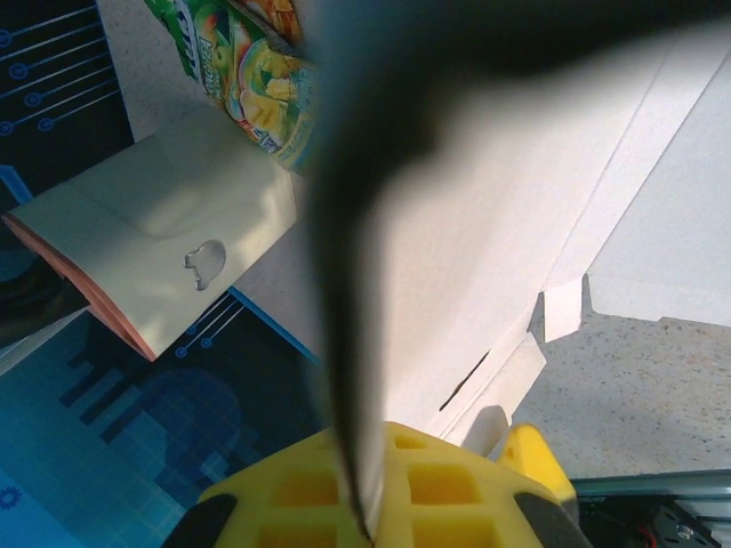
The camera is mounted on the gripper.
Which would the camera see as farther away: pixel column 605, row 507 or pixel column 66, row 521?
Pixel column 66, row 521.
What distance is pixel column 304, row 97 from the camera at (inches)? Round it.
12 inches.
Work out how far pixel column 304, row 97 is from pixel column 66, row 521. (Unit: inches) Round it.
27 inches.
